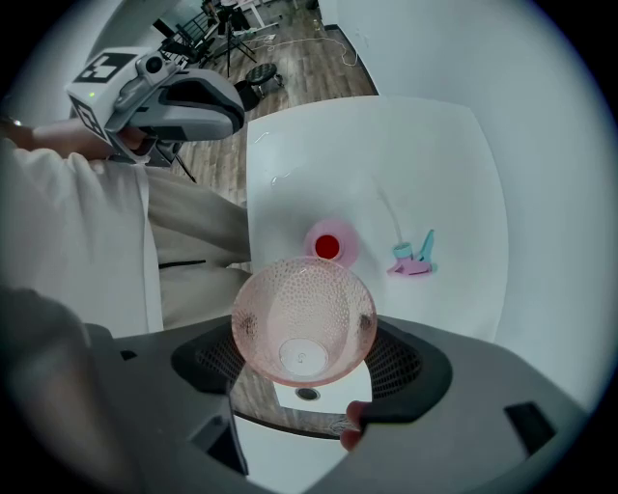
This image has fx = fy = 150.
Along the camera's viewing axis, the spot at (x=299, y=171) is 27.1 centimeters out.
The spot at (x=384, y=138) lies at roughly 23.2 centimeters from the camera.
In this image, the depth of the spot at (x=382, y=207) is roughly 24.1 centimeters.
The estimated distance from the spot at (x=423, y=285) to the spot at (x=227, y=182) is 153.3 centimeters.
The spot at (x=423, y=285) has a depth from the camera of 22.7 centimeters.
The estimated depth of the spot at (x=319, y=176) from the camera is 26.4 centimeters.
